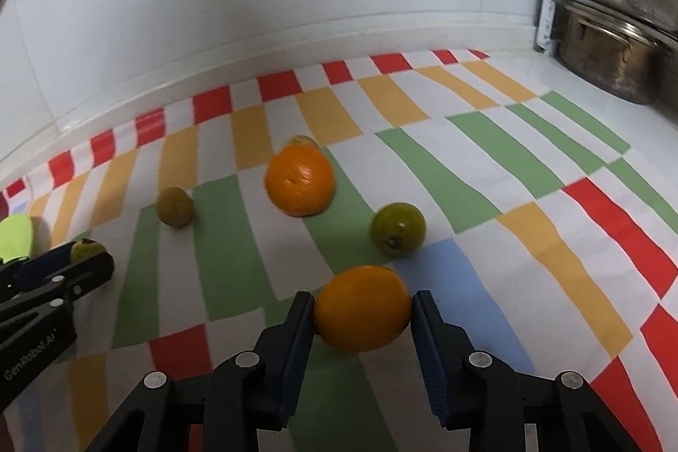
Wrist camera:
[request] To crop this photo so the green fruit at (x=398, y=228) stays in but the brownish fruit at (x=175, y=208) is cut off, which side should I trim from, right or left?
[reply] left
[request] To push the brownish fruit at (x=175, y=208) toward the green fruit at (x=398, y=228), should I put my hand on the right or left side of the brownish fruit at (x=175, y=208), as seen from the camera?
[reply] left
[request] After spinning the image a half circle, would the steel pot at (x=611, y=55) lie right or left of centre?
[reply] left
